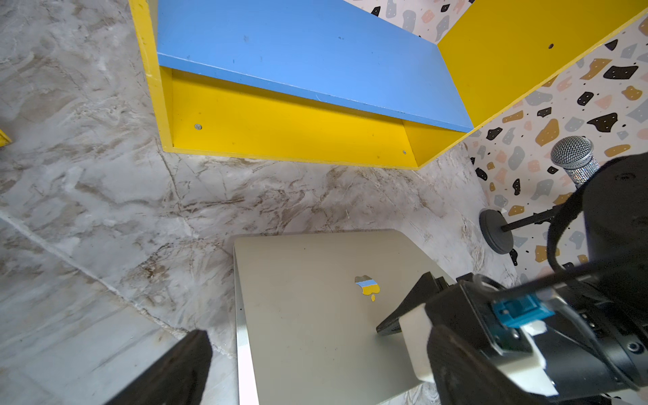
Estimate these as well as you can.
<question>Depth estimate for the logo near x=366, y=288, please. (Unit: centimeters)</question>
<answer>27.1 centimeters.</answer>
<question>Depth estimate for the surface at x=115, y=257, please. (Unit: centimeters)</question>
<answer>24.8 centimeters.</answer>
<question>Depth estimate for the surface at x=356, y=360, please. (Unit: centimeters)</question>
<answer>20.2 centimeters.</answer>
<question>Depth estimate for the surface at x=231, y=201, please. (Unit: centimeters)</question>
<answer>32.4 centimeters.</answer>
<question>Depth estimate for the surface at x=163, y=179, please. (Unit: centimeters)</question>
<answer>29.5 centimeters.</answer>
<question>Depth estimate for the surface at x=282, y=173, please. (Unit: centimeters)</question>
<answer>37.6 centimeters.</answer>
